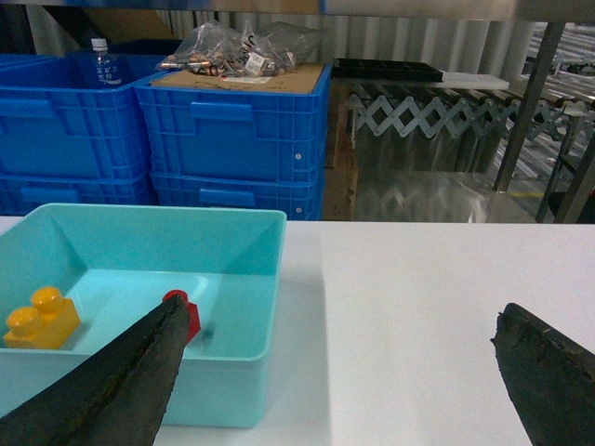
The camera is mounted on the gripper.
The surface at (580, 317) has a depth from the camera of 47.7 cm.
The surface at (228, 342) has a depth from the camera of 41.1 cm.
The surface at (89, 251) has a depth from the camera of 50.1 cm.
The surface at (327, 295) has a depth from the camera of 49.1 cm.
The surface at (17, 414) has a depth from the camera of 6.2 cm.
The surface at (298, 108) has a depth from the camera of 61.9 cm.
